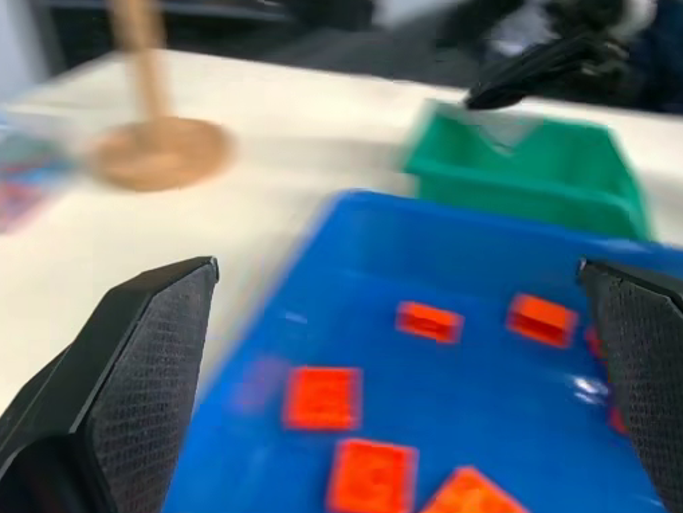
Q1. Give me the direct distance from the point at (54, 185) to the point at (329, 508). (Unit: centimetres) No need to be exact.
A1. Best guess: 36 cm.

Q2. What is the distance between the camera and the point at (462, 480)? (Unit: centimetres) No need to be exact.
A2. The camera is 23 cm from the point at (462, 480).

Q3. Estimate how far from the lens the point at (23, 391) is. (Unit: centimetres) No need to be exact.
A3. Its depth is about 6 cm.

